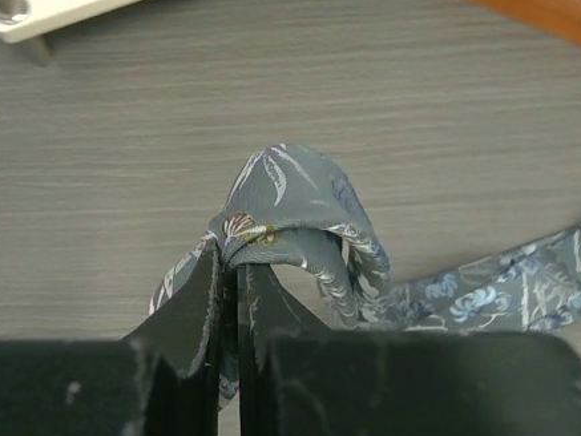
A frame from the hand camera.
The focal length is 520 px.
**Question:** Hey, which is nearer the camera, the spot at [454, 3] or the spot at [261, 271]? Reply in plain English.
**Answer:** Of the two, the spot at [454, 3] and the spot at [261, 271], the one nearest the camera is the spot at [261, 271].

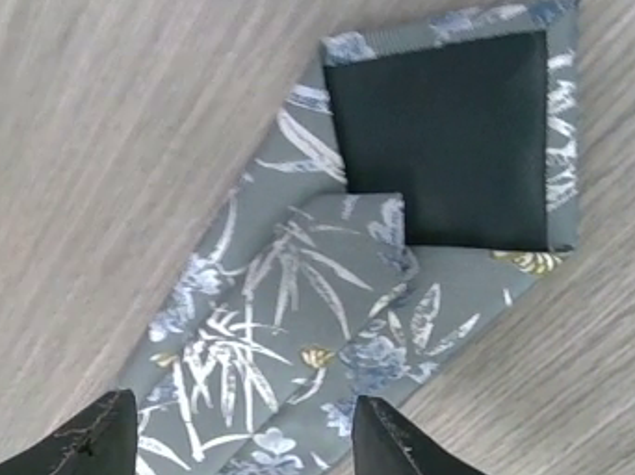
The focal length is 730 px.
**Question:** Hey, which is nearer the camera, the spot at [366, 474] or the spot at [233, 334]? Reply in plain English.
**Answer:** Of the two, the spot at [366, 474] and the spot at [233, 334], the one nearest the camera is the spot at [366, 474].

